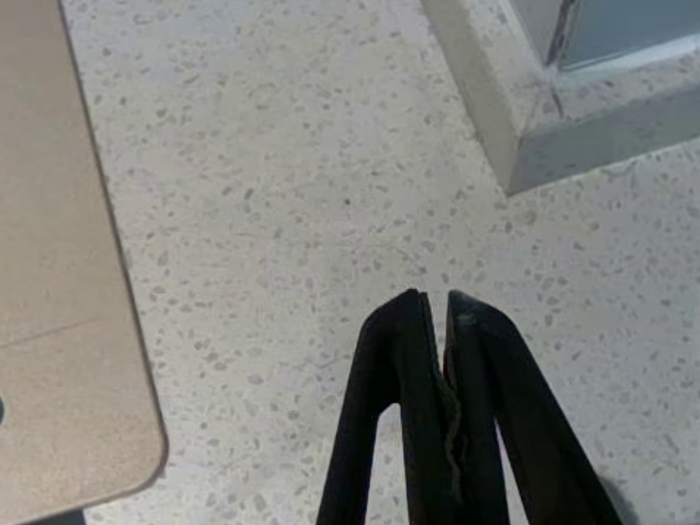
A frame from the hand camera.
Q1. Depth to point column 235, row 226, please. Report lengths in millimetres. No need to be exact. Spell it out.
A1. three hundred fifty-one millimetres

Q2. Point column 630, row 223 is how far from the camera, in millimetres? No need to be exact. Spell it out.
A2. three hundred forty-eight millimetres

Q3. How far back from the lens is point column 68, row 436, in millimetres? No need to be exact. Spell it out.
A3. three hundred fifteen millimetres

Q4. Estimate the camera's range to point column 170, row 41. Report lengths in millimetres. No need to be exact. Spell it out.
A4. three hundred eighty-nine millimetres

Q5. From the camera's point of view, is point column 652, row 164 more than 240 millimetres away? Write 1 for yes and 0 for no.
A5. 1

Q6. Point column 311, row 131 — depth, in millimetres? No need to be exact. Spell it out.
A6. three hundred sixty-nine millimetres

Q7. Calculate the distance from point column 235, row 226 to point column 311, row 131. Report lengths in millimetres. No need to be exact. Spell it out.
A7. forty-nine millimetres

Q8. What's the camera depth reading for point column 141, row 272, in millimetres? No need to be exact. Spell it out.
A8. three hundred forty-three millimetres

